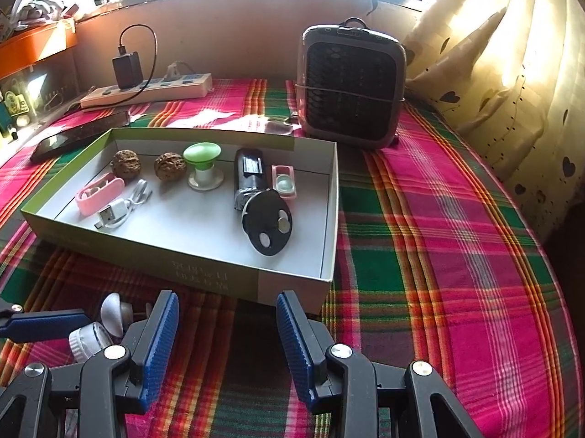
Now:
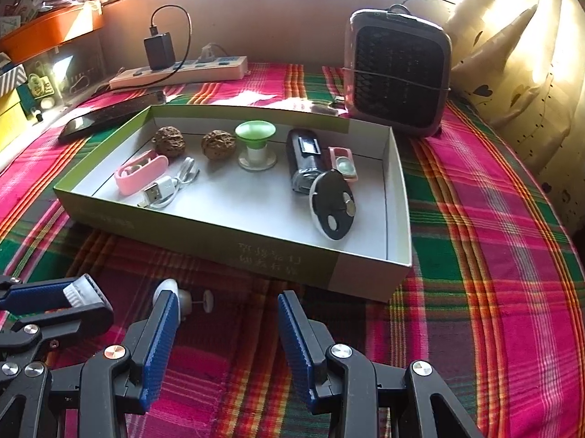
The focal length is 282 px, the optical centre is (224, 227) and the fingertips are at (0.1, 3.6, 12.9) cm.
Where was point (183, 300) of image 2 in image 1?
[125, 311]
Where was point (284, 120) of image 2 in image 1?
[233, 140]
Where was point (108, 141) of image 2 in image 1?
[72, 164]
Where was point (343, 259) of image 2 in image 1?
[264, 275]
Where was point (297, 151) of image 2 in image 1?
[240, 171]
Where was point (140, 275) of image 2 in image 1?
[94, 290]
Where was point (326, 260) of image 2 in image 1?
[251, 276]
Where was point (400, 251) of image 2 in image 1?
[327, 267]
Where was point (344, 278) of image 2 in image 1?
[272, 292]
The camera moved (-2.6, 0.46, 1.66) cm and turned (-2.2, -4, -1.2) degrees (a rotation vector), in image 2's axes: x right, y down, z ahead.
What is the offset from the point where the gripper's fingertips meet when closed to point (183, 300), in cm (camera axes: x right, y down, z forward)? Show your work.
Match in image 1: (125, 311)
Lens distortion: too large to triangulate
Depth by eye ≈ 13.3 cm
Right of the camera = (x - centre x) * depth / focal length = (183 - 224) * 13.3 / 282 = -1.9 cm
Down from the camera = (y - centre y) * depth / focal length = (300 - 227) * 13.3 / 282 = 3.4 cm
From the fingertips = (right, down, depth) - fingertips = (-1.9, 3.4, 13.3) - (0.1, 3.6, 12.9) = (-2.0, -0.2, 0.4) cm
Is that point where the fingertips would close? maybe
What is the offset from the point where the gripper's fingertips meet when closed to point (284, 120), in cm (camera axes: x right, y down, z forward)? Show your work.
Match in image 1: (233, 140)
Lens distortion: too large to triangulate
Depth by eye ≈ 23.2 cm
Right of the camera ≈ 5.3 cm
Down from the camera ≈ -9.5 cm
From the fingertips = (right, down, depth) - fingertips = (5.3, -9.5, 23.2) - (0.1, 3.6, 12.9) = (5.2, -13.1, 10.3) cm
Is that point where the fingertips would close? no
